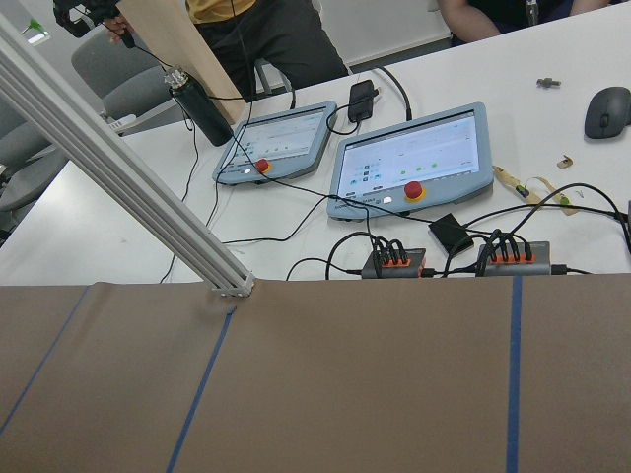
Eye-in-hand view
**how far away is the point at column 550, row 297 from the camera in this shot
(Unit: centimeters) A rough figure will do.**
49

**Next, the distance between the aluminium post at column 148, row 196 and the point at column 598, row 439. (Unit: centimeters) A rough figure will do.**
52

**I need the depth offset of the point at column 37, row 274 relative to the point at column 223, row 317, please. (Unit: centimeters) A rough figure will do.**
58

**Please identify which of the point at column 49, row 428 and the aluminium post at column 148, row 196 is nearest the camera.**
aluminium post at column 148, row 196

**What's the camera's distance to the point at column 264, row 242 in centimeters? A rough figure will do.**
92

**Find the distance between the point at column 49, row 428 and the point at column 223, row 317. (Unit: centimeters) A rough figure will do.**
33

**What's the distance between the point at column 251, row 192 and the point at column 264, row 242 in centimeters? A rough figure will do.**
18

